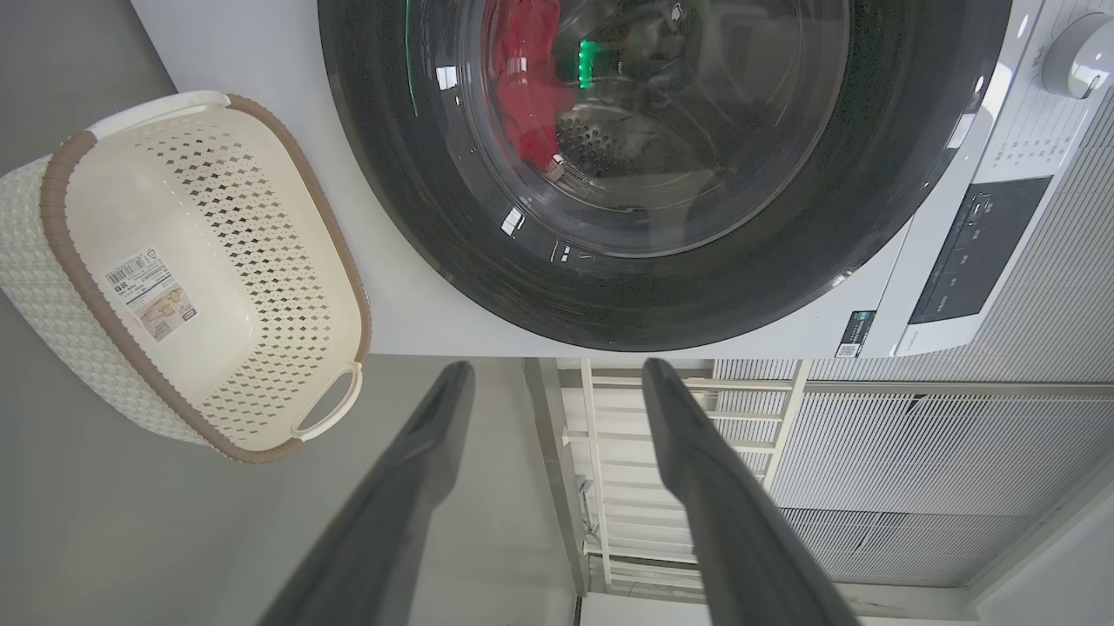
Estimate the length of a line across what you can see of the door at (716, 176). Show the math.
Physical size: about 46.3 cm
Opposite edges: (365, 176), (940, 176)
Apparent size = 940 - 365 = 575 px
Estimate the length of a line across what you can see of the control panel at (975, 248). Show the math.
Physical size: about 14.5 cm
Opposite edges: (938, 320), (1011, 180)
Apparent size = sqrt((1011 - 938)^2 + (320 - 180)^2) = 158 px
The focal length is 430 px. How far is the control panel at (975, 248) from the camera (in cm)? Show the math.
Depth = focal length * physical size / apparent size = 430 * 14.5 / 158 = 39.5 cm
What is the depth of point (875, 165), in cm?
32.6
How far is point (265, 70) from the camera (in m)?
0.378
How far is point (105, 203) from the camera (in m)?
0.350
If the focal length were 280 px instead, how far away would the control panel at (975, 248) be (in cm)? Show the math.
Depth = focal length * physical size / apparent size = 280 * 14.5 / 158 = 25.7 cm
